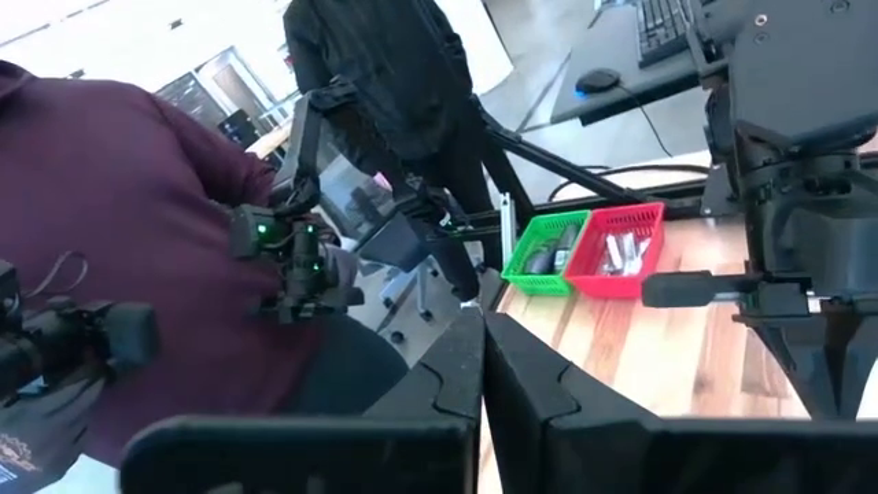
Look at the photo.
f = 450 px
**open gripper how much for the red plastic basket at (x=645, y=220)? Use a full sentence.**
In reality, the red plastic basket at (x=645, y=220) is 0.118m wide.

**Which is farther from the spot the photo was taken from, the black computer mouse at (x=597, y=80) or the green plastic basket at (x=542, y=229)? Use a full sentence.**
Of the two, the black computer mouse at (x=597, y=80) and the green plastic basket at (x=542, y=229), the farther is the black computer mouse.

